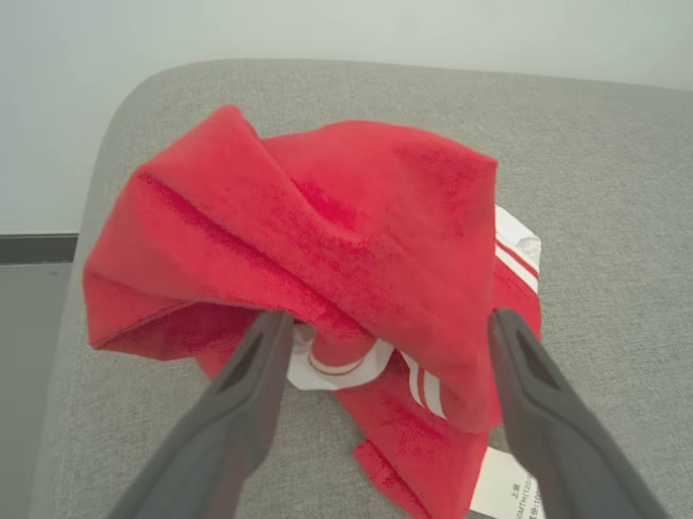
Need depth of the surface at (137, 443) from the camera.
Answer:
19.5 cm.
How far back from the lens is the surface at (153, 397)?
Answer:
20.7 cm.
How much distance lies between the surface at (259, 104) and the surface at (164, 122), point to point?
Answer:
6.0 cm.
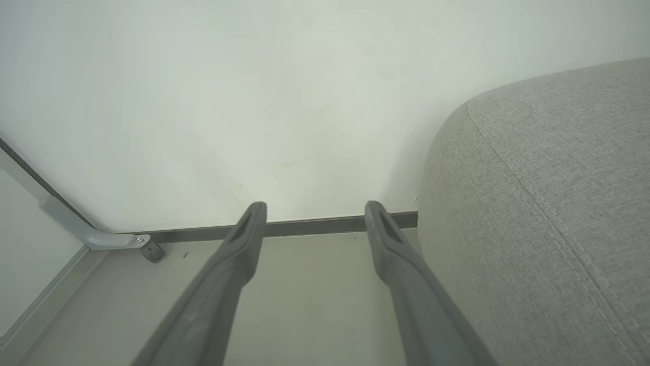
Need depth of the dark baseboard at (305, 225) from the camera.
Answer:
58.8 cm.
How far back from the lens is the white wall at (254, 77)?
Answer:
37.6 cm.
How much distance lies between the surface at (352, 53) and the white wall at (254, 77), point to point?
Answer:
15.0 cm.
